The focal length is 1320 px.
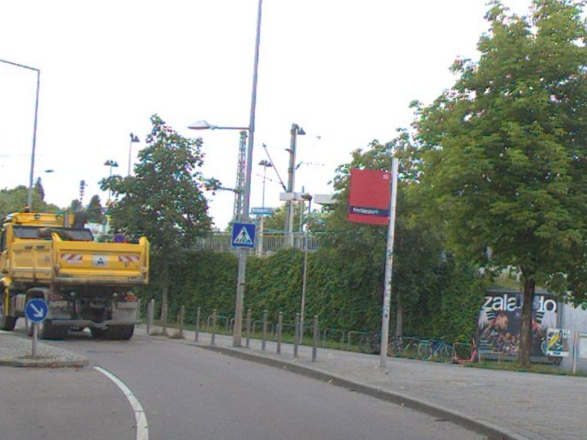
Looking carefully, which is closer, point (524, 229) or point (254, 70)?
point (254, 70)

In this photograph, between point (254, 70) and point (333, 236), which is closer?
point (254, 70)

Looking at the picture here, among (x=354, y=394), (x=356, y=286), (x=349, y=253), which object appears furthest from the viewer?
(x=356, y=286)

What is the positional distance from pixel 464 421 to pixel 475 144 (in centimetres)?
2011

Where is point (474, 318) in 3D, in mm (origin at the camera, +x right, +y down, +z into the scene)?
(7605, 3947, 55433)

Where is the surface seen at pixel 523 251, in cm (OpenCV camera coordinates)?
(671, 86, 3824)

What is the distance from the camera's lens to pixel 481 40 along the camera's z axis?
39.0 m

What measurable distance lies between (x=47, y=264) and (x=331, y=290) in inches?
974

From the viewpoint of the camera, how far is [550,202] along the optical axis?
1418 inches

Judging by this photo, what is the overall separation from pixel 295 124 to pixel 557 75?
35.4m

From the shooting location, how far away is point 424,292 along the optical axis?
56.6m

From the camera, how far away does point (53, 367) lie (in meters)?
24.4

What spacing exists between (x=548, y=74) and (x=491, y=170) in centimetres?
359

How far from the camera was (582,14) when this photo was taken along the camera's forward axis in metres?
39.1

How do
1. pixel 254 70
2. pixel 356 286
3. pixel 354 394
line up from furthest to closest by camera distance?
pixel 356 286, pixel 254 70, pixel 354 394

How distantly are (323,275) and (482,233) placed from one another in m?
23.3

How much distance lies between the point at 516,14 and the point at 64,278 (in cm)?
1461

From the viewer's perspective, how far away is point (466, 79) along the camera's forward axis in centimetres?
3816

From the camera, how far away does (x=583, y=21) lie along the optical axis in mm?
38292

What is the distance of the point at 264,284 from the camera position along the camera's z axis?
202 feet

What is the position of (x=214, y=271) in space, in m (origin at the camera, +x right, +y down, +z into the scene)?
(-3.72, 2.34, 63.43)

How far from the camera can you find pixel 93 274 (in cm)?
3532

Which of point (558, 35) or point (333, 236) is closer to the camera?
point (558, 35)
